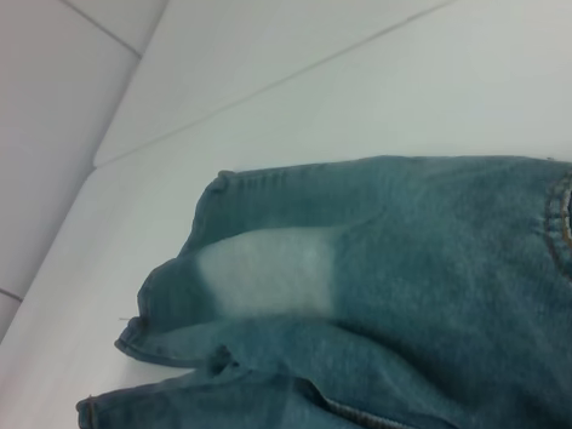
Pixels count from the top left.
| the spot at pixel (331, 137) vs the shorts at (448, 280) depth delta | 20.9 centimeters |
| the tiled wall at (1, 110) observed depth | 91.9 centimeters |
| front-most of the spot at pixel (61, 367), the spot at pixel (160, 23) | the spot at pixel (61, 367) |
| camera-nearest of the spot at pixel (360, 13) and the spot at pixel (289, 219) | the spot at pixel (289, 219) |
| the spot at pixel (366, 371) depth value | 35.2 centimeters |
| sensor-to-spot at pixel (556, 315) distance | 27.4 centimeters |
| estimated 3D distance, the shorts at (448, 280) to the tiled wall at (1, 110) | 74.7 centimeters |
